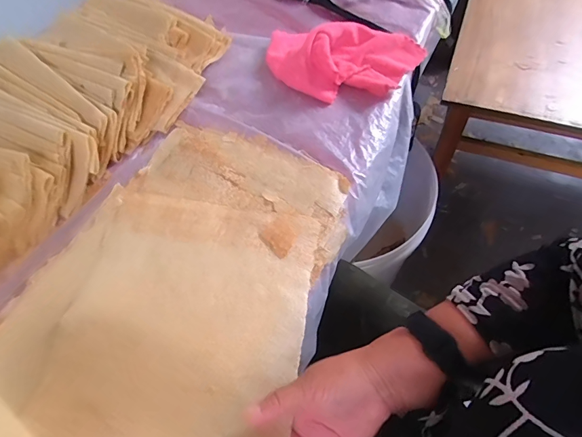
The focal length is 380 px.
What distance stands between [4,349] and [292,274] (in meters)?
0.31

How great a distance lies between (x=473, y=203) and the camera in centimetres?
128.1

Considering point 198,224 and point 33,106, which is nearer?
point 198,224

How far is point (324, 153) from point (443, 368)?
35.1cm

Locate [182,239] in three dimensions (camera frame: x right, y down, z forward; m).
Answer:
(-0.137, 0.026, 0.478)

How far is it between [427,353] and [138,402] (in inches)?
10.91

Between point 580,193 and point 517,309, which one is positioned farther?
point 580,193

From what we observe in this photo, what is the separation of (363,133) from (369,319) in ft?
0.94

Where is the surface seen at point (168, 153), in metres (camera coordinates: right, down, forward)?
(-0.188, -0.101, 0.584)

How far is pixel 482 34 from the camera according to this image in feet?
3.40

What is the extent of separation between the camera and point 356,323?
549 mm

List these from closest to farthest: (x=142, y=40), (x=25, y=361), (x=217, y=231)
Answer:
(x=25, y=361) → (x=217, y=231) → (x=142, y=40)

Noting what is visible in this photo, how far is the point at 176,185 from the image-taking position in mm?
542

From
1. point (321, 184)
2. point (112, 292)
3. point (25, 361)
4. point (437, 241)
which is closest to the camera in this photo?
point (25, 361)

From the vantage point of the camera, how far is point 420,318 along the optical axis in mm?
355

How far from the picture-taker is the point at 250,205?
0.52 meters

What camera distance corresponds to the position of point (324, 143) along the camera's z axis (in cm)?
59.3

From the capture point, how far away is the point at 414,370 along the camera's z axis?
337 mm

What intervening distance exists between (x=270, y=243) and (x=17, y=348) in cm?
29.0

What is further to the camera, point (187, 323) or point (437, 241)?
point (437, 241)

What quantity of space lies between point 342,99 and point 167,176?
327mm

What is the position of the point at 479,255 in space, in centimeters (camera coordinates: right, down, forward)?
(62.3, 12.2, 126.0)

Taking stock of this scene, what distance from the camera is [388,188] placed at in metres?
0.69
